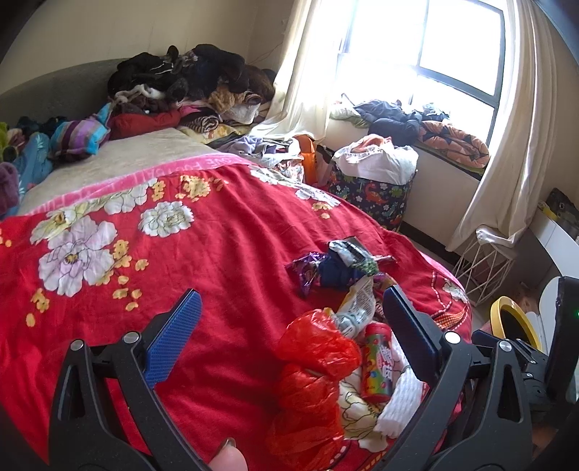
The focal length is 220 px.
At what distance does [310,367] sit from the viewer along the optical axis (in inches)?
5.87

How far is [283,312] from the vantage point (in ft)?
0.793

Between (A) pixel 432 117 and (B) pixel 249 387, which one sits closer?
(B) pixel 249 387

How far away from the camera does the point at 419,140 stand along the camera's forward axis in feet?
4.106

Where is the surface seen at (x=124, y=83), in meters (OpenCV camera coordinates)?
(-1.105, -0.992, 0.934)

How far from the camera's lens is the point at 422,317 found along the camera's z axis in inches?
3.09

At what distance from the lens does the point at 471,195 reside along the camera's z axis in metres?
1.093

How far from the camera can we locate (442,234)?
1331 mm

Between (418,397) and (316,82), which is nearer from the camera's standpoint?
(418,397)

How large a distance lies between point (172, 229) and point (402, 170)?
3.763 feet

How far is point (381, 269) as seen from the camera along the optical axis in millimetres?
352

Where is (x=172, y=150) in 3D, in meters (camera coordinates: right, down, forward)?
(-0.478, -0.329, 0.786)

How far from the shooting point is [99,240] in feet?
0.864

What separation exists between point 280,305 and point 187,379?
5.30 inches

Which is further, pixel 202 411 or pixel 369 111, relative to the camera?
pixel 369 111

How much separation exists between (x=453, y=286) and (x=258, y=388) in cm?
40.2

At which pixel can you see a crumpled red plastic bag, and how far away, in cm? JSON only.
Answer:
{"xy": [311, 370], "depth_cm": 14.8}

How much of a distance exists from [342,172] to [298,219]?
89.0cm
